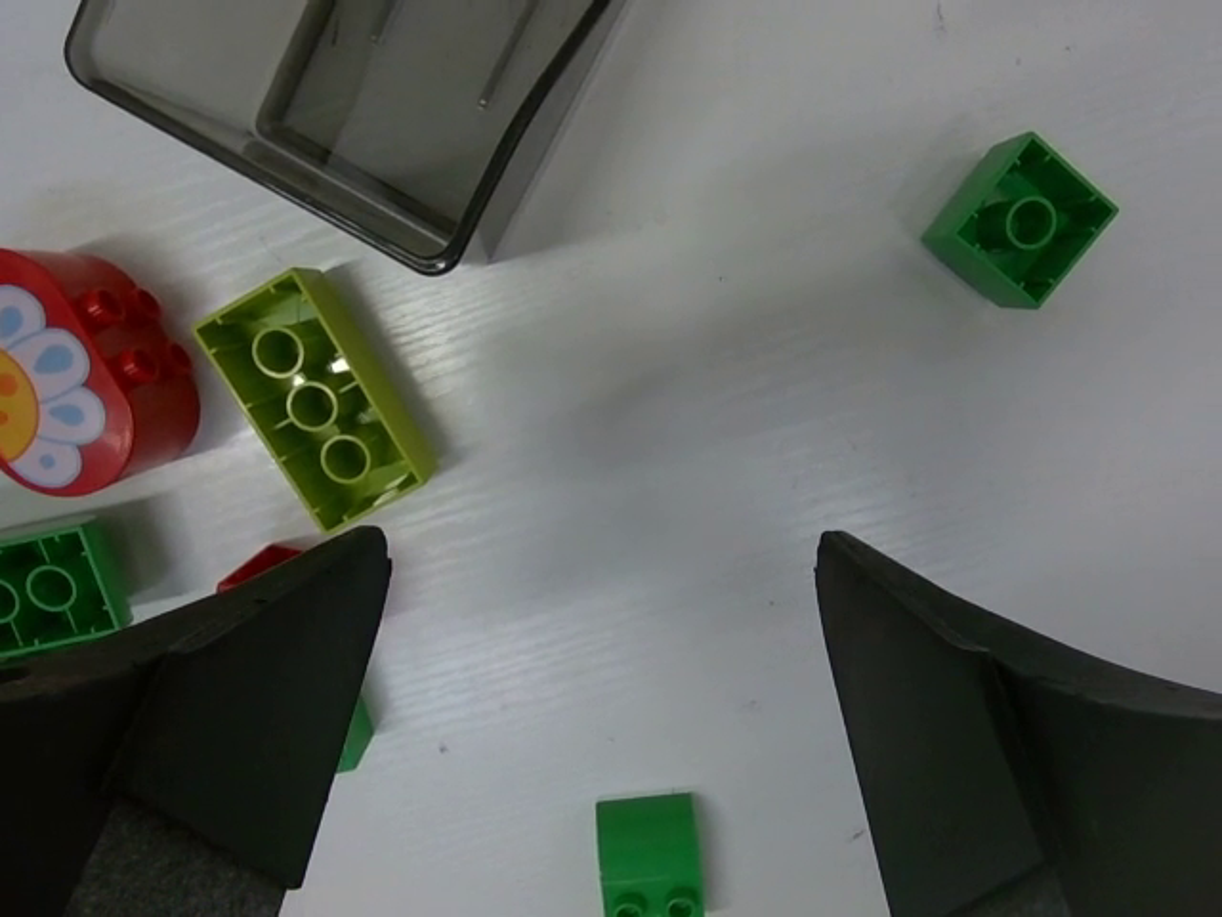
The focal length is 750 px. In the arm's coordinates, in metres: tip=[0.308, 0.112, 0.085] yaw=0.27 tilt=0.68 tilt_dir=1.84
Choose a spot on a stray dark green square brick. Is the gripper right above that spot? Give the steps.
Stray dark green square brick: pixel (1024, 218)
Going straight down, the gripper lands at: (610, 471)
Error right in the image ≈ 0.109 m
Error up in the image ≈ 0.071 m
Image right, in the arm's axes = (cos(yaw), sin(yaw)) = (cos(0.27), sin(0.27)) = (0.964, 0.267)
Image up, in the arm's axes = (-sin(yaw), cos(yaw)) = (-0.267, 0.964)
Move = error right × image right + error up × image up = 0.109 × (0.964, 0.267) + 0.071 × (-0.267, 0.964) = (0.086, 0.098) m
Target = tip + move = (0.308, 0.112) + (0.086, 0.098) = (0.394, 0.210) m
Length of the move = √(0.086² + 0.098²) = 0.130 m
Lined up (within 0.02 m)? 0.130 ≥ 0.02, so no
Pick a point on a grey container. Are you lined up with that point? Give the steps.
Grey container: pixel (405, 119)
Going straight down, the gripper lands at: (610, 471)
Error right in the image ≈ -0.054 m
Error up in the image ≈ 0.097 m
Image right, in the arm's axes = (cos(yaw), sin(yaw)) = (cos(0.27), sin(0.27)) = (0.964, 0.267)
Image up, in the arm's axes = (-sin(yaw), cos(yaw)) = (-0.267, 0.964)
Move = error right × image right + error up × image up = -0.054 × (0.964, 0.267) + 0.097 × (-0.267, 0.964) = (-0.078, 0.079) m
Target = tip + move = (0.308, 0.112) + (-0.078, 0.079) = (0.230, 0.191) m
Length of the move = √((-0.078)² + 0.079²) = 0.111 m
Lined up (within 0.02 m)? 0.111 ≥ 0.02, so no
